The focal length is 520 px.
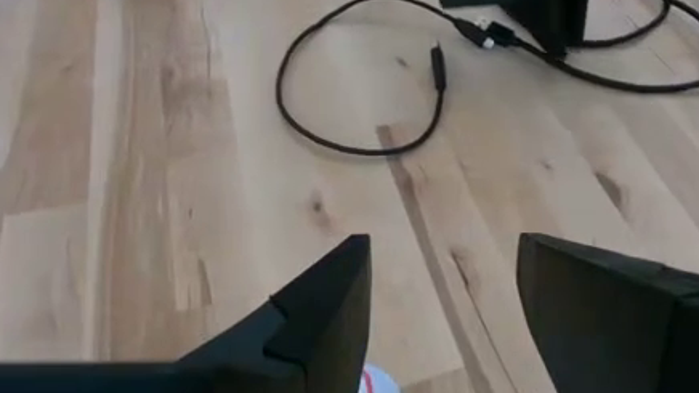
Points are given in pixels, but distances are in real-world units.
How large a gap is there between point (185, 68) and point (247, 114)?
0.217ft

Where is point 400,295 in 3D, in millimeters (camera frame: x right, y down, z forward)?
(28, 53, 283)

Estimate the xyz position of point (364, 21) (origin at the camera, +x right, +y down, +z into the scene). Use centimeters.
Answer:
(1.3, -14.2, 41.5)

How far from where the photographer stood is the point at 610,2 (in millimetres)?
442

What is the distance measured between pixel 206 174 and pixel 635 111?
0.31 m

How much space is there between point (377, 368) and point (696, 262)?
202 millimetres

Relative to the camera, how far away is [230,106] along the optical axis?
1.176ft

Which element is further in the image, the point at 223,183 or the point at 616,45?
the point at 616,45

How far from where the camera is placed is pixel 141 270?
290 millimetres

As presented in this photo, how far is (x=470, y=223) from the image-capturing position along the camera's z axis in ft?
1.01

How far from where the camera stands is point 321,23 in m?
0.41

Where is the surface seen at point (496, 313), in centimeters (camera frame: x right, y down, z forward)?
(7.9, 6.3, 27.7)

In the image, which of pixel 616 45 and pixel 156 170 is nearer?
pixel 156 170

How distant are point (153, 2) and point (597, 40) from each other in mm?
363

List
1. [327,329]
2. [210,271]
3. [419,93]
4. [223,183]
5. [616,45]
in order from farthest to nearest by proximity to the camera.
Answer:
1. [616,45]
2. [419,93]
3. [223,183]
4. [210,271]
5. [327,329]

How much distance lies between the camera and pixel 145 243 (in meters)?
0.30

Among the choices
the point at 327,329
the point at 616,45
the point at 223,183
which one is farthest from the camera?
the point at 616,45

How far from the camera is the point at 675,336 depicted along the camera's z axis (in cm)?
5.9

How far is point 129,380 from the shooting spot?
0.127ft

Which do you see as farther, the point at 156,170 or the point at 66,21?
the point at 66,21

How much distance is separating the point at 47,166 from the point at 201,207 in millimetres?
100

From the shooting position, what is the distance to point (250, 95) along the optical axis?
1.197 ft

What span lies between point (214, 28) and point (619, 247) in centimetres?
32.9
